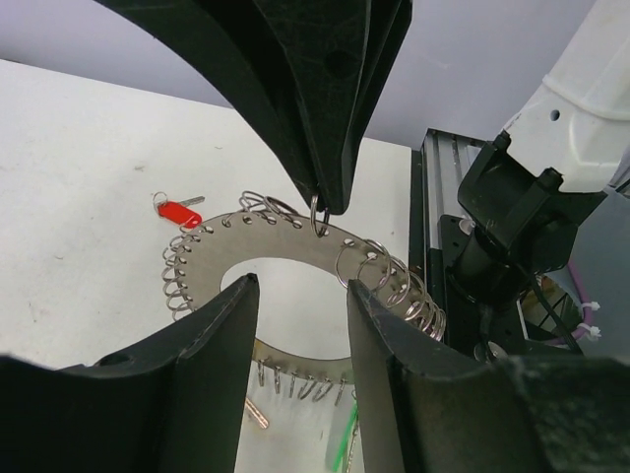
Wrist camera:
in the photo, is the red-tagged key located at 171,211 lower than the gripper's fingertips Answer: No.
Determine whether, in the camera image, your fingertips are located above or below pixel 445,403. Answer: The fingertips appear above pixel 445,403 in the camera image.
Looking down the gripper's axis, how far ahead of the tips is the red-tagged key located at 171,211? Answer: Close to 18.9 cm.
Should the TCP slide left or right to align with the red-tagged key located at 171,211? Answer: Hmm, left.
